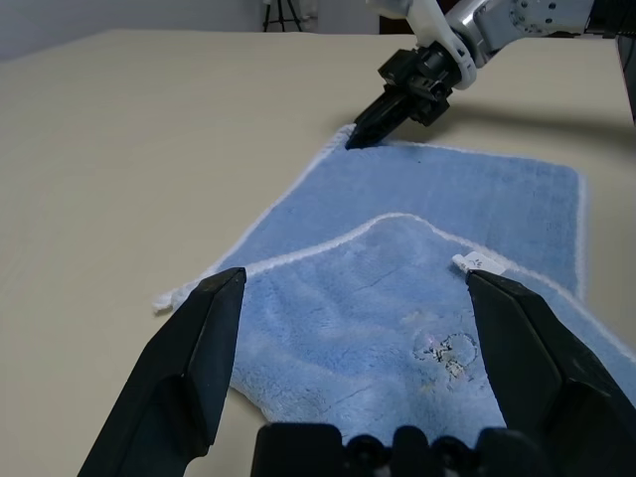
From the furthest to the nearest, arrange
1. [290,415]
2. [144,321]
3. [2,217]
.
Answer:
[2,217] → [144,321] → [290,415]

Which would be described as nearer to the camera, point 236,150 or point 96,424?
point 96,424

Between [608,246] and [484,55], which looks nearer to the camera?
[608,246]

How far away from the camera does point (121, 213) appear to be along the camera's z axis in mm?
348

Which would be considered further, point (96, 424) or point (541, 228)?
point (541, 228)

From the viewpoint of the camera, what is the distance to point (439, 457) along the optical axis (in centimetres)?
6.1

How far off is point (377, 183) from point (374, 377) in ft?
0.61

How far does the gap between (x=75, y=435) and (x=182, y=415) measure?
0.16 meters

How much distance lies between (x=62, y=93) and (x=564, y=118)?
28.74 inches

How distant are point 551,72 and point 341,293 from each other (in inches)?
19.02

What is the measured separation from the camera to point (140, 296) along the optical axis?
0.866ft

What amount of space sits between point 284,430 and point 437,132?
15.67 inches

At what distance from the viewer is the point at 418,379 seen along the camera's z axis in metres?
0.18

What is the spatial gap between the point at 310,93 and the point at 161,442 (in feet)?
1.70

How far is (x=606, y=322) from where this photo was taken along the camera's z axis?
218 millimetres

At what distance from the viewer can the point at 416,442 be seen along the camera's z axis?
63mm

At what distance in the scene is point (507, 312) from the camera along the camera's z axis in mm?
95

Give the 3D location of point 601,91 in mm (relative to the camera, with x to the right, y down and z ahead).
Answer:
(334, -177, 456)

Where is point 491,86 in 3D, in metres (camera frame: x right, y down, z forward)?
(0.222, -0.199, 0.498)

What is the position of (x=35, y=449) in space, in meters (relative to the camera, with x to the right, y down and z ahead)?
(-0.139, 0.102, 0.191)

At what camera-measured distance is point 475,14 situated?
35.5cm

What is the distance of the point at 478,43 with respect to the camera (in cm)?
36.5

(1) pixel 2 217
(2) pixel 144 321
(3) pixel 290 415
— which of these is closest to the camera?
(3) pixel 290 415
